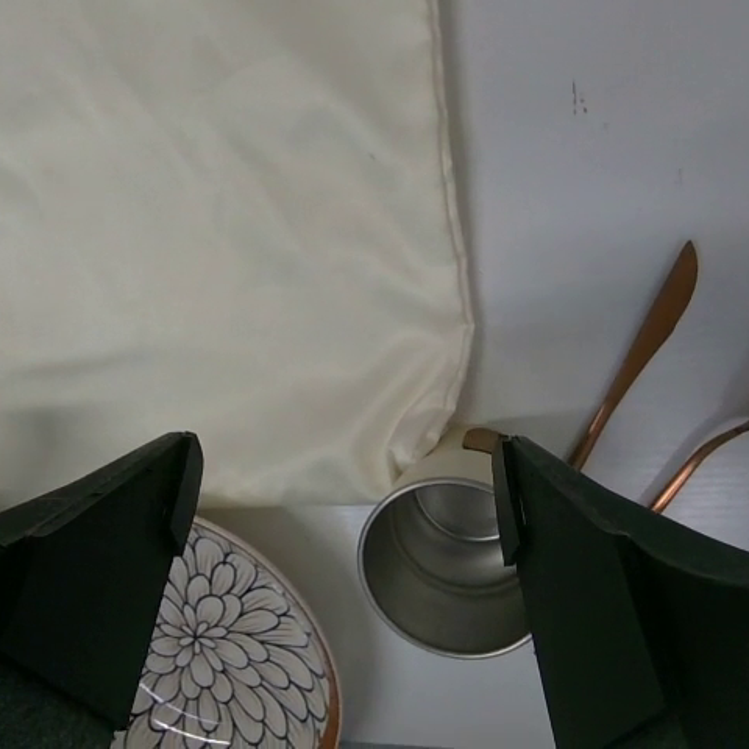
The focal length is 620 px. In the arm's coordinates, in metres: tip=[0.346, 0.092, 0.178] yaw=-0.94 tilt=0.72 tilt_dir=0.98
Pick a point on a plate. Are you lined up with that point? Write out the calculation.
Plate: pixel (230, 656)
Going straight down, the gripper lands at: (449, 348)
Offset right in the image: about -0.128 m
Offset up in the image: about -0.196 m
Image right, in the arm's axes = (cos(yaw), sin(yaw)) = (cos(-0.94), sin(-0.94)) = (0.590, -0.808)
Image up, in the arm's axes = (-sin(yaw), cos(yaw)) = (0.808, 0.590)
Move = offset right * image right + offset up * image up = -0.128 * (0.590, -0.808) + (-0.196) * (0.808, 0.590) = (-0.234, -0.012) m
Target = tip + move = (0.346, 0.092) + (-0.234, -0.012) = (0.112, 0.080) m
Distance to move = sqrt((-0.234)^2 + (-0.012)^2) = 0.234 m
Lined up (within 0.02 m)? 0.234 >= 0.02, so no
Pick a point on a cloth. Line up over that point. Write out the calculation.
Cloth: pixel (152, 234)
Going straight down, the gripper lands at: (449, 348)
Offset right in the image: about -0.154 m
Offset up in the image: about 0.053 m
Image right, in the arm's axes = (cos(yaw), sin(yaw)) = (cos(-0.94), sin(-0.94)) = (0.590, -0.808)
Image up, in the arm's axes = (-sin(yaw), cos(yaw)) = (0.808, 0.590)
Move = offset right * image right + offset up * image up = -0.154 * (0.590, -0.808) + 0.053 * (0.808, 0.590) = (-0.048, 0.156) m
Target = tip + move = (0.346, 0.092) + (-0.048, 0.156) = (0.298, 0.248) m
Distance to move = sqrt((-0.048)^2 + 0.156^2) = 0.163 m
Lined up already (within 0.02 m)? 0.163 >= 0.02, so no
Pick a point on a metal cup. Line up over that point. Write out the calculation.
Metal cup: pixel (456, 562)
Going straight down, the gripper lands at: (449, 348)
Offset right in the image: about 0.010 m
Offset up in the image: about -0.100 m
Image right, in the arm's axes = (cos(yaw), sin(yaw)) = (cos(-0.94), sin(-0.94)) = (0.590, -0.808)
Image up, in the arm's axes = (-sin(yaw), cos(yaw)) = (0.808, 0.590)
Move = offset right * image right + offset up * image up = 0.010 * (0.590, -0.808) + (-0.100) * (0.808, 0.590) = (-0.075, -0.067) m
Target = tip + move = (0.346, 0.092) + (-0.075, -0.067) = (0.271, 0.025) m
Distance to move = sqrt((-0.075)^2 + (-0.067)^2) = 0.101 m
Lined up already (within 0.02 m)? 0.101 >= 0.02, so no
